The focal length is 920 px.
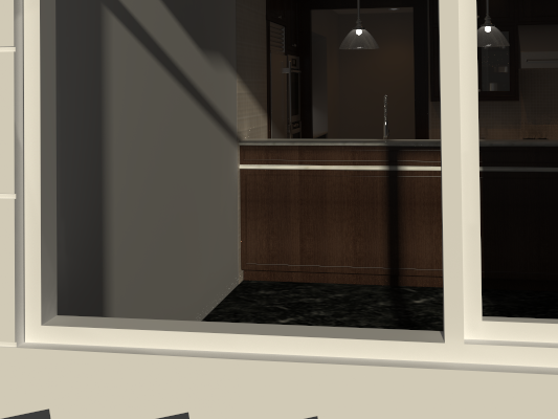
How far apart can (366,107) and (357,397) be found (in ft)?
35.5

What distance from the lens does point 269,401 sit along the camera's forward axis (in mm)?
3286

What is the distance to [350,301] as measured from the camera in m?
6.73

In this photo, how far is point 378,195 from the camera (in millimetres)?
7097

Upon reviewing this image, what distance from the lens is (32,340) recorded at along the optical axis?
3.48m

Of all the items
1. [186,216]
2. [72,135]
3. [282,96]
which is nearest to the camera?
[72,135]

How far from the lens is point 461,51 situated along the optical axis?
3.17 m

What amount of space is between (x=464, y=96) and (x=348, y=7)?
7.24m

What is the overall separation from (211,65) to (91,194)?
235 cm

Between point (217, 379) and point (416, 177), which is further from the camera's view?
point (416, 177)

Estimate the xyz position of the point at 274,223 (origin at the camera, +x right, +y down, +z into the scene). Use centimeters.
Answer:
(-3, 10, 726)

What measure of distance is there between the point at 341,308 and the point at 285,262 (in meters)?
0.89

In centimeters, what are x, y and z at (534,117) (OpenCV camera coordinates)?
(273, -98, 1001)

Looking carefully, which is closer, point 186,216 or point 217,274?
point 186,216

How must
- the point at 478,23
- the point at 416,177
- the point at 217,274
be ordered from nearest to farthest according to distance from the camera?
the point at 217,274
the point at 416,177
the point at 478,23

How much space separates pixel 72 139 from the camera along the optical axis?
394cm

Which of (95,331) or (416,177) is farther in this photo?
(416,177)

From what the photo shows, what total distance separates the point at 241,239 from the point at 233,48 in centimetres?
149

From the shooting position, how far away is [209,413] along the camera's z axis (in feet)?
10.9

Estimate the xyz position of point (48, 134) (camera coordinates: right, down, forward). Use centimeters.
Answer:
(-87, -28, 345)

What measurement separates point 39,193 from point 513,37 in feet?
23.9

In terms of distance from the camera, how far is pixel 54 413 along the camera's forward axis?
3421 millimetres

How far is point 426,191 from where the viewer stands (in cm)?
703
